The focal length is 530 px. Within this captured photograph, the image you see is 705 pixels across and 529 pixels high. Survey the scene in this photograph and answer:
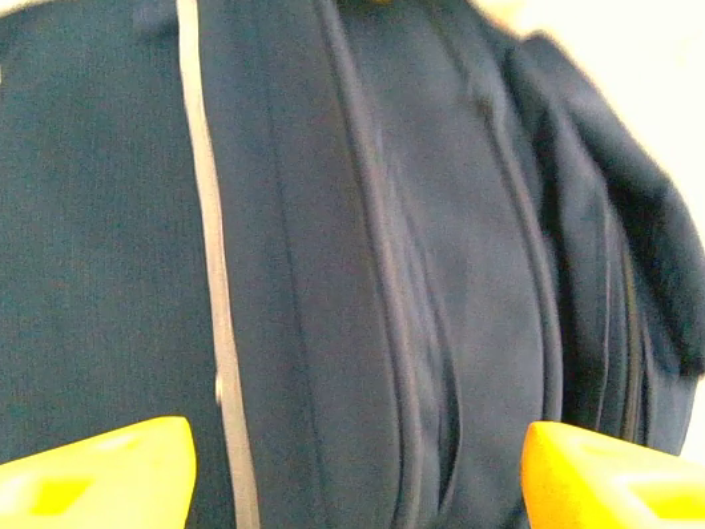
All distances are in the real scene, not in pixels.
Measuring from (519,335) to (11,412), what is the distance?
0.537 feet

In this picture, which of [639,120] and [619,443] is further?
[639,120]

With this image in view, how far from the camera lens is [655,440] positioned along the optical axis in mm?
156

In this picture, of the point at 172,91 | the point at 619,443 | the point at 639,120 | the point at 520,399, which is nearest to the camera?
the point at 619,443

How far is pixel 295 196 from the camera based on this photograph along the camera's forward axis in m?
0.145

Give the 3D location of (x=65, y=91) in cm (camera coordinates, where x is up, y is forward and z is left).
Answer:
(6.9, 20.4, 11.3)

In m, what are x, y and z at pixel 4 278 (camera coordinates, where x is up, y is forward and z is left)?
(-0.005, 0.187, 0.125)

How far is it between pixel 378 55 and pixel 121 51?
0.104 metres

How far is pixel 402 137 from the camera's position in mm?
166

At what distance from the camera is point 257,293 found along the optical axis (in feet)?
0.471

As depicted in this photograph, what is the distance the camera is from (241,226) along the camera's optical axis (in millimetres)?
151

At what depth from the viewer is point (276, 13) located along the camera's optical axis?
161 mm

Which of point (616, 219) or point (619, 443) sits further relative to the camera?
point (616, 219)

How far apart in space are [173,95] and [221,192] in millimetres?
54

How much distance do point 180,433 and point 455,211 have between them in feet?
0.344

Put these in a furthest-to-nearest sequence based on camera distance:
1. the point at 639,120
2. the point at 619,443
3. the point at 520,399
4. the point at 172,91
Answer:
1. the point at 639,120
2. the point at 172,91
3. the point at 520,399
4. the point at 619,443

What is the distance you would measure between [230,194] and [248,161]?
0.036 ft

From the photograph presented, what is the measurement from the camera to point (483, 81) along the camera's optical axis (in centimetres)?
17.1

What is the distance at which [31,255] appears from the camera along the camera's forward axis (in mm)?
185

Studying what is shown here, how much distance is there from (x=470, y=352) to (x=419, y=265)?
29 mm

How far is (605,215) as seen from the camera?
168 millimetres

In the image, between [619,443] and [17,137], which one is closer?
[619,443]

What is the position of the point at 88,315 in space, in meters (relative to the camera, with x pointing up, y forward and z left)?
(-0.017, 0.170, 0.086)
